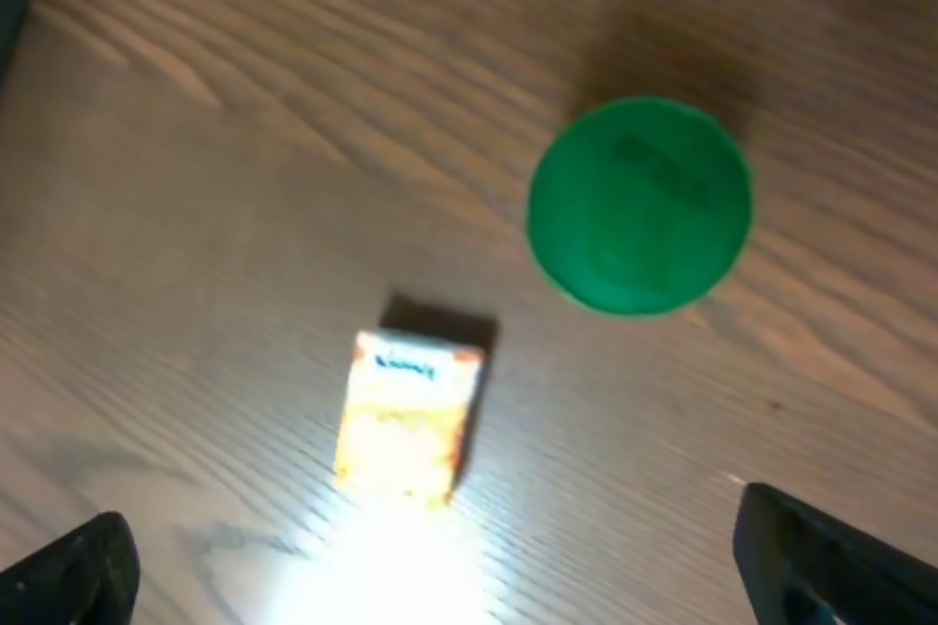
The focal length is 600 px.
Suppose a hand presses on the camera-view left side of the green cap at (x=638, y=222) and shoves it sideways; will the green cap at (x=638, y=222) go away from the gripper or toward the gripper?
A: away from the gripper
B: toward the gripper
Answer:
A
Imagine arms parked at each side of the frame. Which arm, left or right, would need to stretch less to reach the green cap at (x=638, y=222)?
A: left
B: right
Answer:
B
